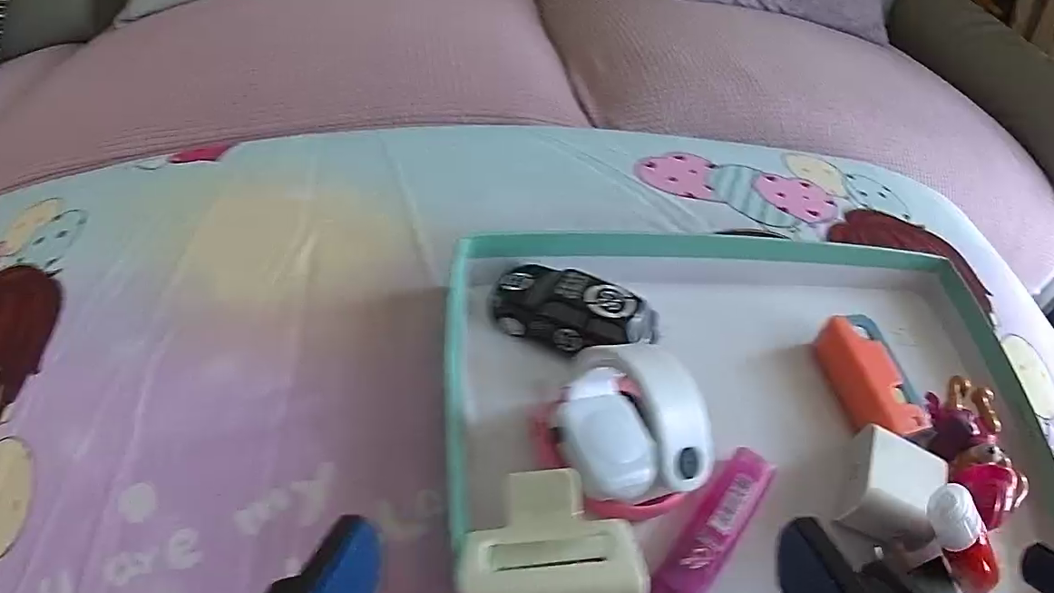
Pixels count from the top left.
Prompt: If a grayscale depth render shows close things white and distant things black, which would be whiter, the cream hair clip or the black toy car?
Response: the cream hair clip

Prompt: In a Cartesian frame with y pointing up over the image, would subtracting the y of the black toy car from the y of the cream hair clip give a positive or negative number?
Response: negative

Prompt: If a cord tied at the lens exactly reached the black toy car, would it be too short for the cream hair clip?
Response: no

